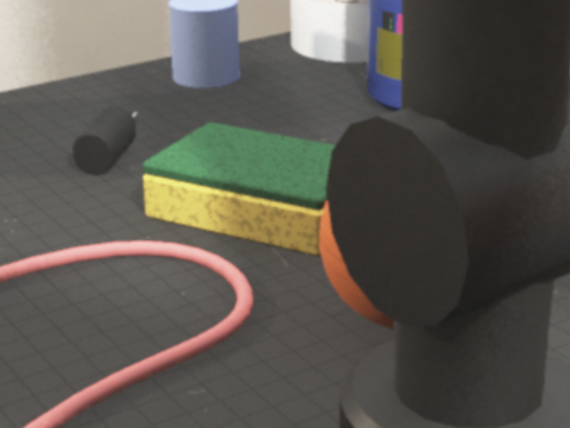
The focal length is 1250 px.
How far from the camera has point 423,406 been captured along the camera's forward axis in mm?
403

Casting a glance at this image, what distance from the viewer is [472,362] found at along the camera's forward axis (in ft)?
1.275

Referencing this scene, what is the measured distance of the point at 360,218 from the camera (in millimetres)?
386

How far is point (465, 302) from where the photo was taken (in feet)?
1.180

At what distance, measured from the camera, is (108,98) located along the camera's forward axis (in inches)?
31.20

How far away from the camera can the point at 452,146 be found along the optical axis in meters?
0.354
